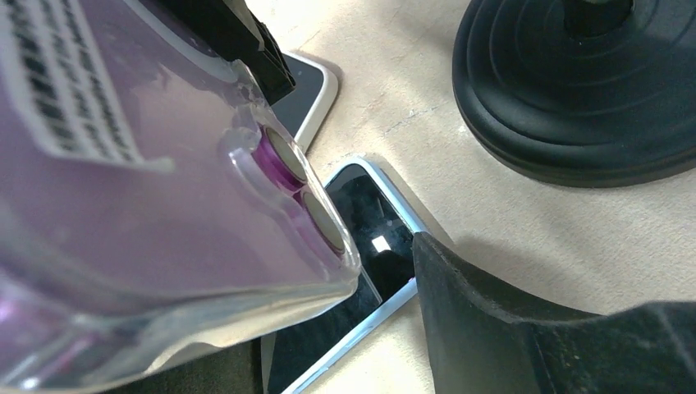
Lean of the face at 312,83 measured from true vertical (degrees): 88°
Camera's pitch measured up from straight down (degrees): 40°
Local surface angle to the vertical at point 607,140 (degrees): 74°
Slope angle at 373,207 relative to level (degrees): 1°
